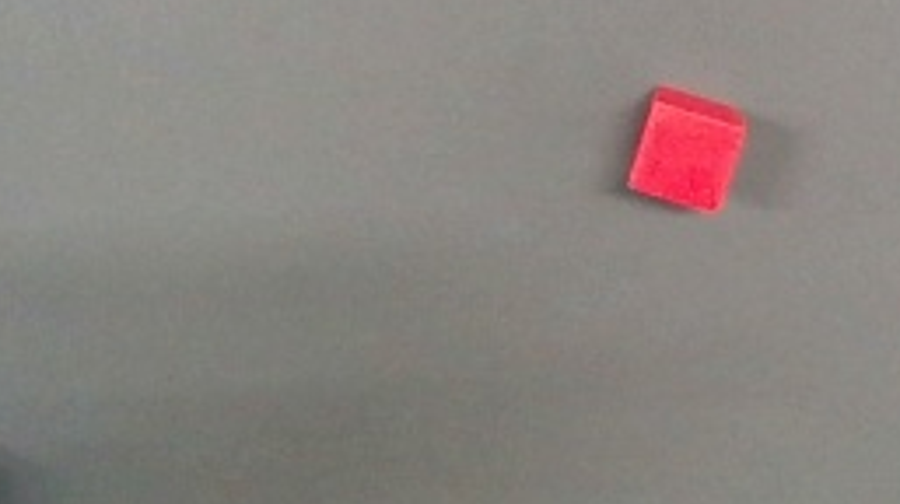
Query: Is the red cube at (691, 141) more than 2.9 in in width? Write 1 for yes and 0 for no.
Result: 0
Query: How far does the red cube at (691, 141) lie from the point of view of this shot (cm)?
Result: about 53.2 cm
